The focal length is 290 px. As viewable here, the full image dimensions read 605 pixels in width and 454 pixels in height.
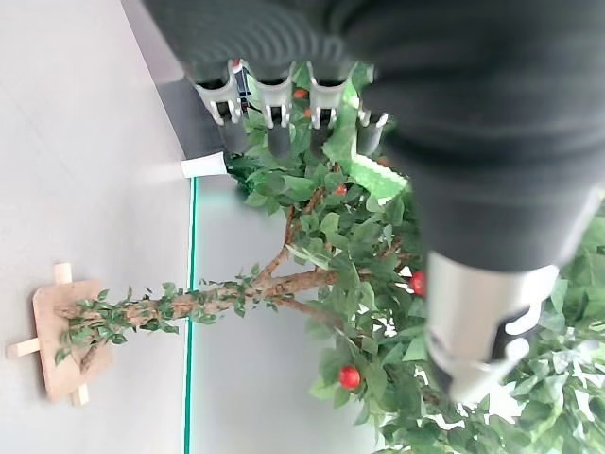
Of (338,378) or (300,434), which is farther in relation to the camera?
(300,434)

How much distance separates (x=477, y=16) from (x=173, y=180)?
134.8 cm

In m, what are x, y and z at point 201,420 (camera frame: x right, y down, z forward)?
(-0.314, 0.514, 0.877)

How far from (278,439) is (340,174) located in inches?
29.79

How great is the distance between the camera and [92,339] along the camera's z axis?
0.502 meters

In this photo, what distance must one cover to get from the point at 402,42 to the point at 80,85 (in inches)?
36.44

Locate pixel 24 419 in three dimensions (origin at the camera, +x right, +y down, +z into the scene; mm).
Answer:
(-400, 245, 414)

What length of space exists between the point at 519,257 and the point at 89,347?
2.093 feet

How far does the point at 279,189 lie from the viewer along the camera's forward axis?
61.2cm

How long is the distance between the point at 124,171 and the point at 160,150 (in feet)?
1.206

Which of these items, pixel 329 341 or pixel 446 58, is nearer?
pixel 446 58

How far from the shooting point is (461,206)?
0.293 feet

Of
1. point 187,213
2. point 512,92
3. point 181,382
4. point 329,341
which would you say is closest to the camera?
point 512,92

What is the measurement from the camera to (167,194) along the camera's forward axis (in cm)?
114.8

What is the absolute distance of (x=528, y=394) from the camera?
0.419 meters

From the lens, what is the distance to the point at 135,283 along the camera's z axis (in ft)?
2.589

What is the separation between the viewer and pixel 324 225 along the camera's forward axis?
0.552 m

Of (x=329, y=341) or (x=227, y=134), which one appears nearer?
(x=227, y=134)

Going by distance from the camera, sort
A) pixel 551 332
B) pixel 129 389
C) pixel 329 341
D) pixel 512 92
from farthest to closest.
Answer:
pixel 129 389 → pixel 329 341 → pixel 551 332 → pixel 512 92

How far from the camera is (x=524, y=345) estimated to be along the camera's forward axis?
0.116 meters

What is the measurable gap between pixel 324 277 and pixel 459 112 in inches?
18.99

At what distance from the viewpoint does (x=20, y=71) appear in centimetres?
52.3

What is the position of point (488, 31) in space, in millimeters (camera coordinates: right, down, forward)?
(38, -45, 62)
